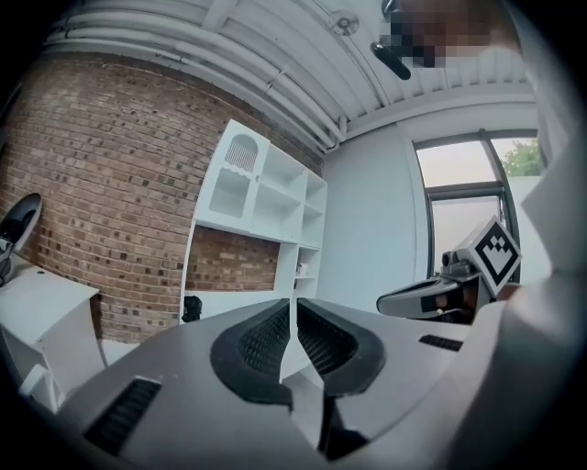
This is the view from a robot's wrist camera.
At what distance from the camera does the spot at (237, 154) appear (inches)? 28.5 in
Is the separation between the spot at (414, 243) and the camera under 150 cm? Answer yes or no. Yes
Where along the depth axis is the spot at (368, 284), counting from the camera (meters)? 1.125 m
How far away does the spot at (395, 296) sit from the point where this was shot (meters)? 0.128 m
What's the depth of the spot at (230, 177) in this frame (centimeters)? 73.7 cm
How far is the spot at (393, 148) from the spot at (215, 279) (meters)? 2.100 m
